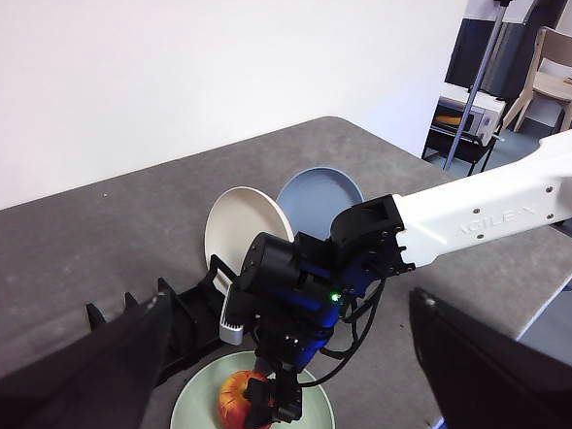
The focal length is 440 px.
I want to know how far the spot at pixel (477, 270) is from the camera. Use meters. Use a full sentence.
Relative to the camera, the spot at pixel (477, 270) sits at a depth of 0.836 meters.
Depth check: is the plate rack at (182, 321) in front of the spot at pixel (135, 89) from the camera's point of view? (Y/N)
Y
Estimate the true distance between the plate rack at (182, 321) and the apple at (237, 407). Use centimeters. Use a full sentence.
The apple at (237, 407) lies at a distance from the plate rack at (182, 321) of about 17.1 centimeters.
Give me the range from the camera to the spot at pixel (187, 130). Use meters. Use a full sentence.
The range from the camera to the spot at pixel (187, 130) is 1.038 meters.
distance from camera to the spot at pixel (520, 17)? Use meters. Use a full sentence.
Measured from the camera, the spot at pixel (520, 17) is 1.596 meters away.
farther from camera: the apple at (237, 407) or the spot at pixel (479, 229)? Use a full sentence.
Between the spot at pixel (479, 229) and the apple at (237, 407), the one that lies farther from the camera is the apple at (237, 407).
